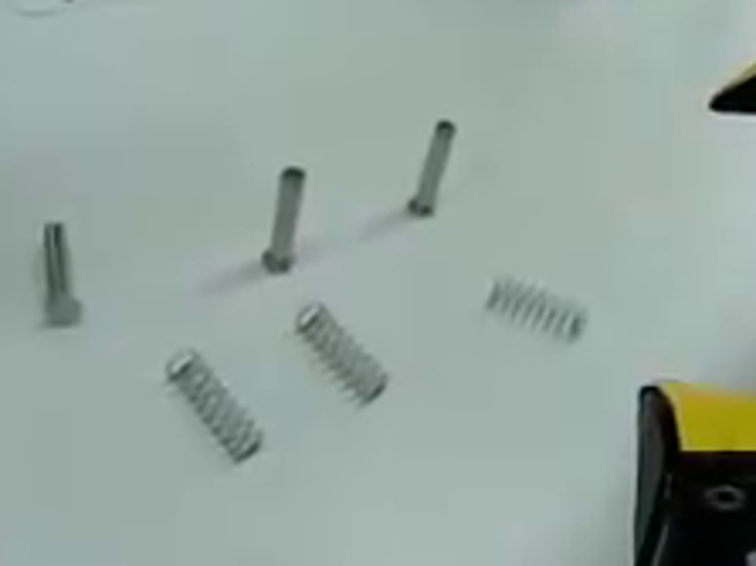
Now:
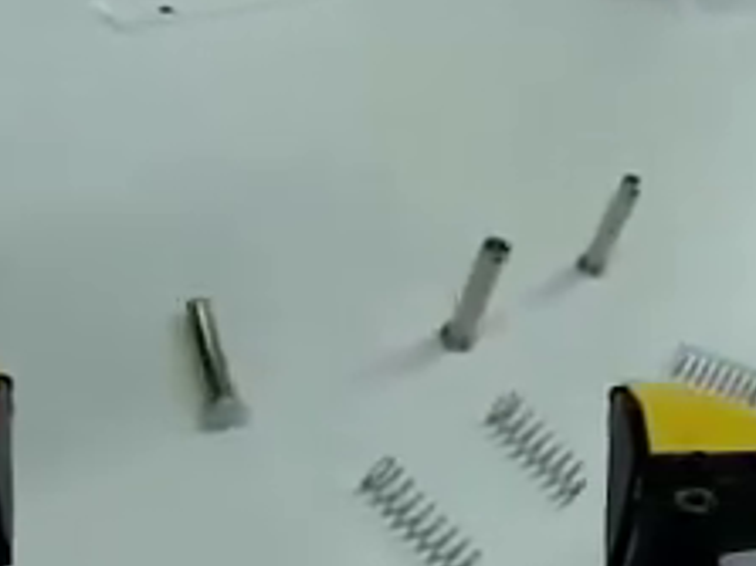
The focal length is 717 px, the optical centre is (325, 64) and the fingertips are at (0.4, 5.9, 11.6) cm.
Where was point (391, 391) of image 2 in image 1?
[213, 302]
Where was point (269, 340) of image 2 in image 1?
[117, 259]
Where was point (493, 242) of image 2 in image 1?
[291, 172]
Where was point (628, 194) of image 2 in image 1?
[444, 141]
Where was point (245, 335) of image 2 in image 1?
[94, 254]
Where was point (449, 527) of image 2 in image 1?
[239, 411]
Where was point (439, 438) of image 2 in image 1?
[246, 341]
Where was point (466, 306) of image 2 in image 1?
[280, 232]
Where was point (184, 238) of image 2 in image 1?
[74, 184]
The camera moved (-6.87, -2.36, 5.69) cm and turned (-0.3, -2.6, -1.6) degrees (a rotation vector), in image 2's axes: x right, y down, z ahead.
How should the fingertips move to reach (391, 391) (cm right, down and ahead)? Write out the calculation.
In image 1: (213, 302)
Lens distortion: too large to triangulate
Depth by eye ≈ 27.2 cm
Right of the camera ≈ 2.7 cm
Down from the camera ≈ 13.4 cm
Offset = (right, down, depth) − fingertips = (2.7, 13.4, 27.2) − (0.4, 5.9, 11.6) = (2.3, 7.5, 15.6) cm
Between the fingers? no
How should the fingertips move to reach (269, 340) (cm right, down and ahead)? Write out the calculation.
In image 1: (117, 259)
Lens distortion: too large to triangulate
Depth by eye ≈ 28.8 cm
Right of the camera ≈ -2.4 cm
Down from the camera ≈ 11.7 cm
Offset = (right, down, depth) − fingertips = (-2.4, 11.7, 28.8) − (0.4, 5.9, 11.6) = (-2.8, 5.8, 17.2) cm
Between the fingers? no
